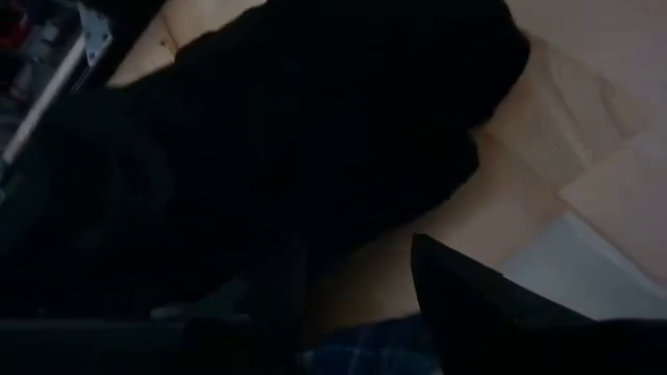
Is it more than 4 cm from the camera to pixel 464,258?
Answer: Yes.
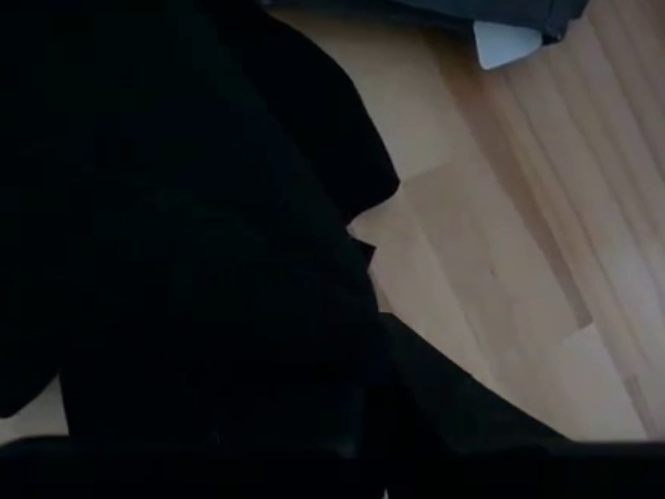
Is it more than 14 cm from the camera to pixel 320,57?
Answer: Yes.
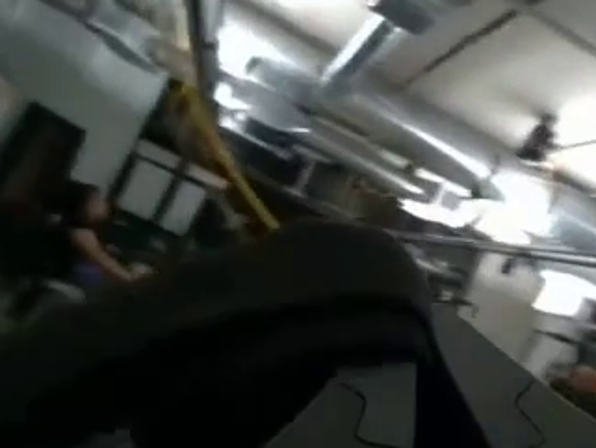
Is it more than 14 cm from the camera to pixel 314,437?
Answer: No.
